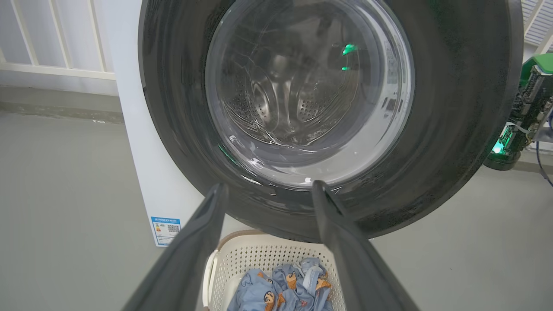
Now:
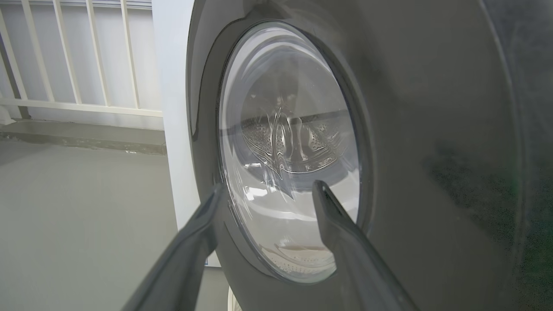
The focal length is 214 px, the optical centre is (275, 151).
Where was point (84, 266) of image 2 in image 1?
[43, 249]
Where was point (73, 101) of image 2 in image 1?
[28, 62]
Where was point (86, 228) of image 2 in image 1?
[45, 206]
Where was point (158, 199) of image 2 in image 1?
[129, 173]
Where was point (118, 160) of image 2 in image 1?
[84, 130]
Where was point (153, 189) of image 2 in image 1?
[124, 162]
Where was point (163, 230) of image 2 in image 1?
[134, 207]
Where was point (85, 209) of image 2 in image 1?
[45, 184]
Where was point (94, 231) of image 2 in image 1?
[55, 209]
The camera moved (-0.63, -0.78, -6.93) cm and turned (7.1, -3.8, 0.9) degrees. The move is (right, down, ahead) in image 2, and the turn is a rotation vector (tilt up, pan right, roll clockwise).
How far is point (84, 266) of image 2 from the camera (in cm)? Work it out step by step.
Same point in image 1: (43, 249)
Lens distortion: too large to triangulate
Depth by eye ≈ 56.3 cm
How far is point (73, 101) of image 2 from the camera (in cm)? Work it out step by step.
Same point in image 1: (28, 62)
Lens distortion: too large to triangulate
Depth by eye ≈ 119.6 cm
